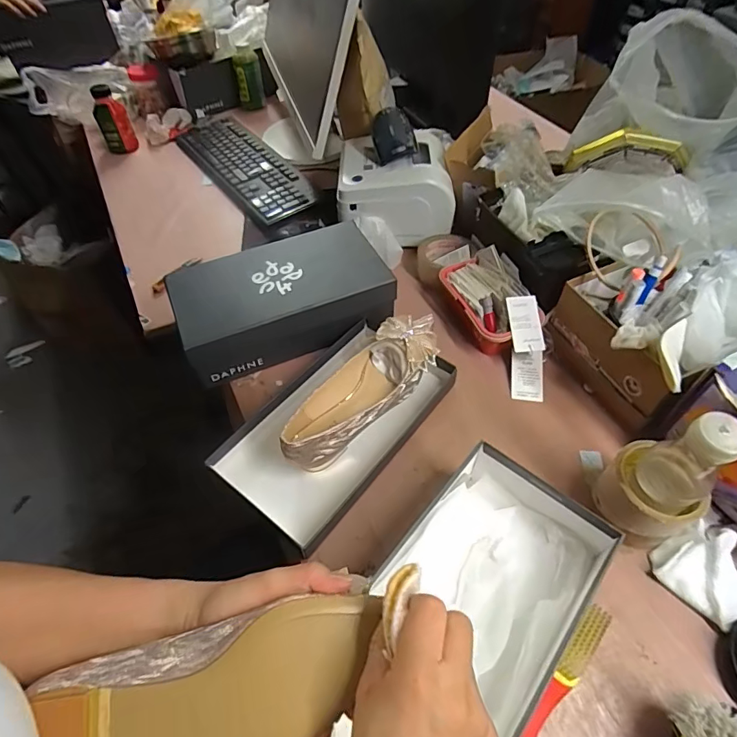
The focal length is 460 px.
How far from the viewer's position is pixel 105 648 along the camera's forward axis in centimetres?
31.5

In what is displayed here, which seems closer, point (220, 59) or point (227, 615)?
point (227, 615)

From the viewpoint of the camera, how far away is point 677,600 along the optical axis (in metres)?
0.466

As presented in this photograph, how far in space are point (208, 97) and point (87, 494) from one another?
1.153 meters

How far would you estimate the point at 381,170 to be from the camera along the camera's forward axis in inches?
29.77

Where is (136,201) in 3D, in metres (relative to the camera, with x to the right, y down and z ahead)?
(-0.452, -0.325, 0.895)

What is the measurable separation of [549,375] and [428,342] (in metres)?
0.195

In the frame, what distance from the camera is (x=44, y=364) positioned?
150.2 centimetres

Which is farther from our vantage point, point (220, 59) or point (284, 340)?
point (220, 59)

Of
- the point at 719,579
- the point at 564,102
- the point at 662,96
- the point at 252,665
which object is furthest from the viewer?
the point at 564,102

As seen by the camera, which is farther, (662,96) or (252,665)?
(662,96)

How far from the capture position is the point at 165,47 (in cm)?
102.2

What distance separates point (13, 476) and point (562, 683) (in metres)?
1.529

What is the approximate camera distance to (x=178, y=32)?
103.7 centimetres

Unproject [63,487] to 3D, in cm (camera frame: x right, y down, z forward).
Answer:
(-89.3, 34.7, 136.0)

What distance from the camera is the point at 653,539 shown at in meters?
0.487

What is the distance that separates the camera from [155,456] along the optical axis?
1437mm

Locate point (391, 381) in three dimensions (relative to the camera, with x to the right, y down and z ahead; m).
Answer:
(0.030, 0.017, 0.596)

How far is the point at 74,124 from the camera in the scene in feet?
3.662

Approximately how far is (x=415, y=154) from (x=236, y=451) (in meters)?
0.539

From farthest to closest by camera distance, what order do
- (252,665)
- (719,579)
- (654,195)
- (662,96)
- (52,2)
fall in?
(52,2)
(662,96)
(654,195)
(719,579)
(252,665)

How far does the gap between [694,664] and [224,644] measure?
434 millimetres

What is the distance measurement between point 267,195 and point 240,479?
0.563 m
